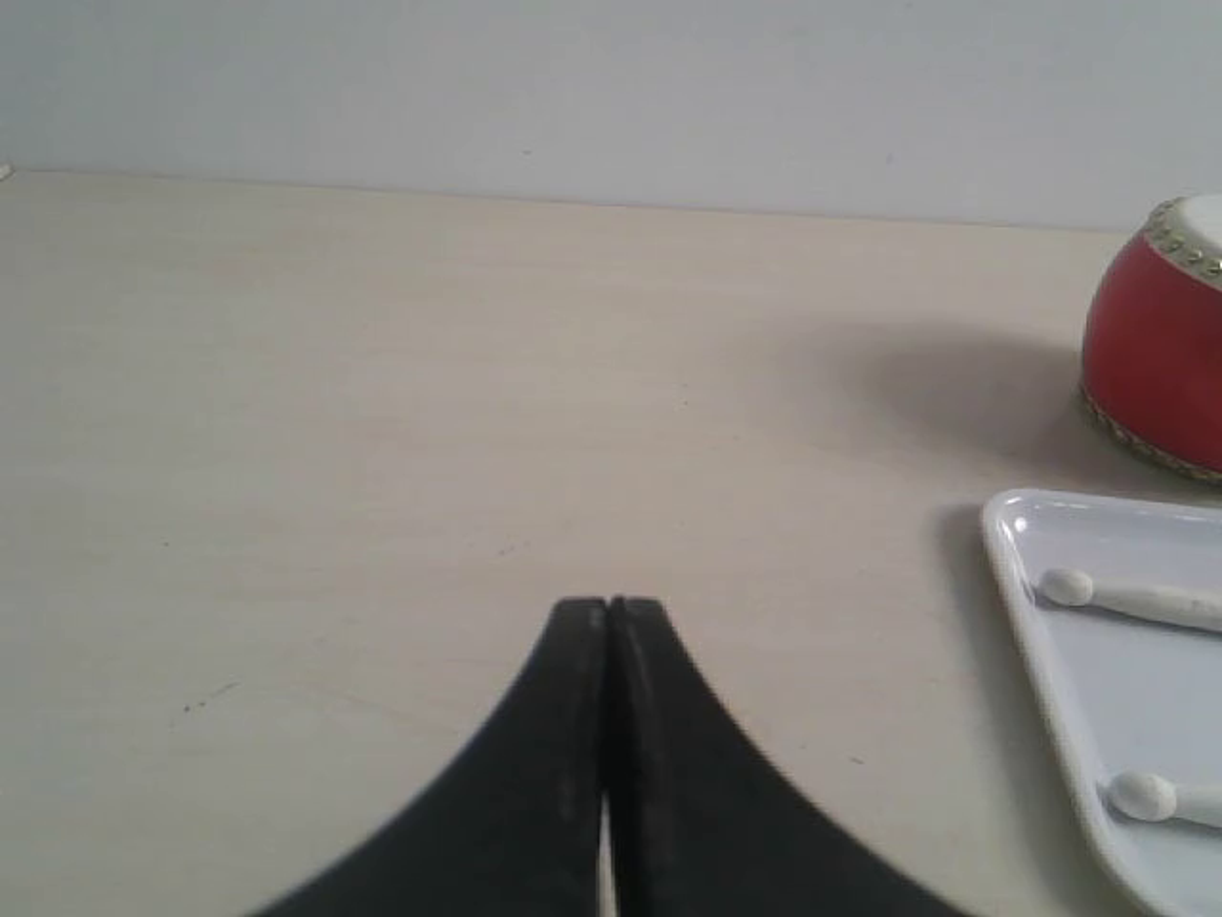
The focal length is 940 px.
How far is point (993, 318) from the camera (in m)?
0.569
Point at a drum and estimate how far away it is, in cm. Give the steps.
Position in the image: (1156, 344)
Edge pixels: (1151, 214), (1151, 453)
Size in pixels = 453 − 214 = 239 px
Actual size ≈ 11.4 cm
Distance = focal length × actual size / size in pixels = 940 × 11.4 / 239 = 44.8 cm
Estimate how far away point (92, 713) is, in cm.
30.7
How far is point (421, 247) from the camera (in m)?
0.596
